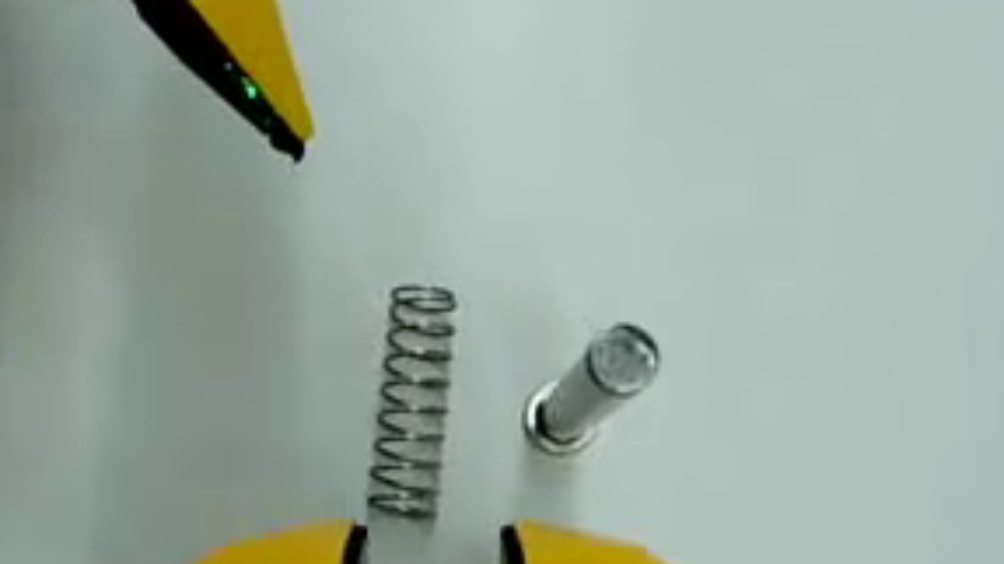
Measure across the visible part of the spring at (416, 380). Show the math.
Real size ≈ 5.3 cm
Edge pixels: (400, 519), (427, 286)
Size in the image = sqrt((427 - 400)^2 + (519 - 286)^2) = 235 px
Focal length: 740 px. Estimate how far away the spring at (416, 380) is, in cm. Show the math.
Depth = focal length * real size / size in the image = 740 * 5.3 / 235 = 16.7 cm
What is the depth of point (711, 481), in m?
0.155
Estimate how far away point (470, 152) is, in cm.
19.5
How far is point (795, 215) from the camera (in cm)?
18.9
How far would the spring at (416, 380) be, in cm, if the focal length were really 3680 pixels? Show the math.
Depth = focal length * real size / size in the image = 3680 * 5.3 / 235 = 83.0 cm
